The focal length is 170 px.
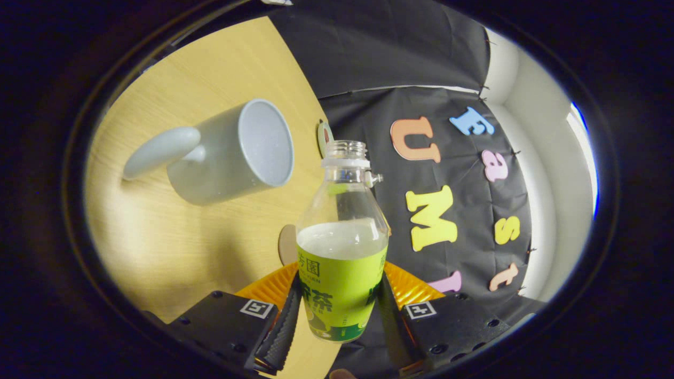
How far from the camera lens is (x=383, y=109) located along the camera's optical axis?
2.928ft

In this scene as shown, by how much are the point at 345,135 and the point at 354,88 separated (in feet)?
1.315

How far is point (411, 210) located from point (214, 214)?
31.86 inches

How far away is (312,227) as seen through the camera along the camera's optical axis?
9.6 centimetres

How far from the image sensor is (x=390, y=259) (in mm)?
745

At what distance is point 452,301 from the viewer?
0.179 ft

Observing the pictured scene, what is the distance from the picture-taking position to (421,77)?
2.598 ft

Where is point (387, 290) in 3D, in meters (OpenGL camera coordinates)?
(0.032, -0.074, -0.089)

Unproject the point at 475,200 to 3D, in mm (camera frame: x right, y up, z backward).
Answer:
(784, -69, -735)

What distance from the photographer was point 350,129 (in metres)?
0.901

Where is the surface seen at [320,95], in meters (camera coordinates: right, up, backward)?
(-0.107, 0.684, -0.938)

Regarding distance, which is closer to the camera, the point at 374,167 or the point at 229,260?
the point at 229,260

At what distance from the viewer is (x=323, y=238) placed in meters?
0.091

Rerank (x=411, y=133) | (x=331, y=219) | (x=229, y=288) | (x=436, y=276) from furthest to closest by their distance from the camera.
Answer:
(x=411, y=133)
(x=436, y=276)
(x=229, y=288)
(x=331, y=219)

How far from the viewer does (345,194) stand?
0.100 metres

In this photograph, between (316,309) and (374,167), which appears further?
(374,167)

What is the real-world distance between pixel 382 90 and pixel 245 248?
46.91 inches

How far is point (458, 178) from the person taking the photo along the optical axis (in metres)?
0.780

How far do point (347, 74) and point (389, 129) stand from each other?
1.546 ft

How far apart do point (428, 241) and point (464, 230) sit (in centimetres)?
23.3

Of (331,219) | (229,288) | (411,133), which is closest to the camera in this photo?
(331,219)

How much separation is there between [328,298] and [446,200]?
0.892 m

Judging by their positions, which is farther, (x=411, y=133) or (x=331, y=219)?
(x=411, y=133)
